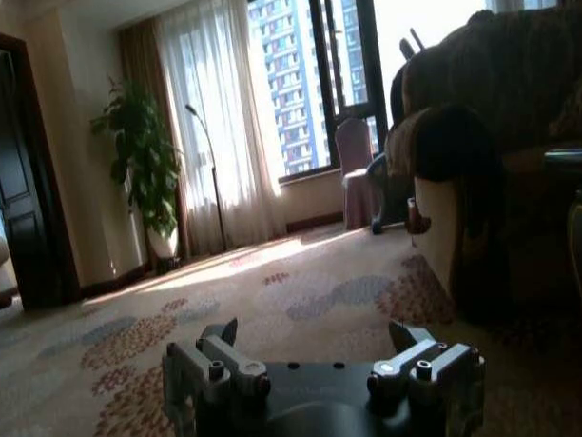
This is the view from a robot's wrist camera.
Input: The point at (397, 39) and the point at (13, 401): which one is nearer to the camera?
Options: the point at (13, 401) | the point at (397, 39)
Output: the point at (13, 401)
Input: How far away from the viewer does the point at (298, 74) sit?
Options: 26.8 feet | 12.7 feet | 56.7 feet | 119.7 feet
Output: 12.7 feet
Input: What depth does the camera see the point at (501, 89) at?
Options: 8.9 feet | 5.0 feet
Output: 5.0 feet
